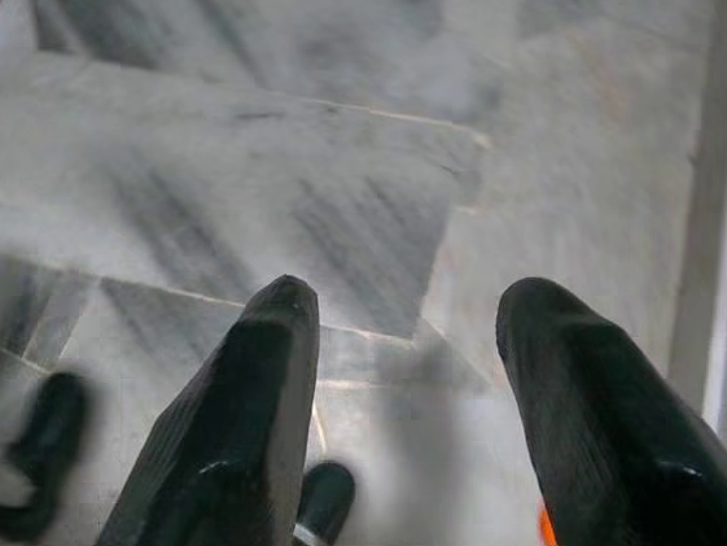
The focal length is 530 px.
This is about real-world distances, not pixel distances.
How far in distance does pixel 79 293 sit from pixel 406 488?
1.629 ft

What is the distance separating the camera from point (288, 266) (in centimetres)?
72.3

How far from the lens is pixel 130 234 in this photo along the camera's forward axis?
732mm

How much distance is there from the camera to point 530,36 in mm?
832

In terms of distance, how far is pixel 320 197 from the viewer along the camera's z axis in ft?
2.462

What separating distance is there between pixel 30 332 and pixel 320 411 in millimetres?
394

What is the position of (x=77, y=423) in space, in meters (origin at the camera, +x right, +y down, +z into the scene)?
(-0.351, 0.184, 0.650)

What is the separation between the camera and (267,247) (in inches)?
28.74

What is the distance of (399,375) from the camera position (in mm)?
688

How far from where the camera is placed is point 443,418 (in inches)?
26.55

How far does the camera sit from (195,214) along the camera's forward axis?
74.2cm

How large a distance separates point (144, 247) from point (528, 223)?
53.3cm

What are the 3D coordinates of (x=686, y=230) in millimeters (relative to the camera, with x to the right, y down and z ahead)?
(456, -60, 738)

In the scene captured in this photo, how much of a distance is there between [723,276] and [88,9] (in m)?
1.017

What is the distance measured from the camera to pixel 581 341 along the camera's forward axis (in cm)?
7.3

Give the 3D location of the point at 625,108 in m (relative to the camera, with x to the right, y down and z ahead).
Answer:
(0.402, -0.253, 0.801)

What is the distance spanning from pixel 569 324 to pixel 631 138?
2.719 feet

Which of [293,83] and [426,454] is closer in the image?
[426,454]

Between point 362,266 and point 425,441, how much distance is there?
0.242m
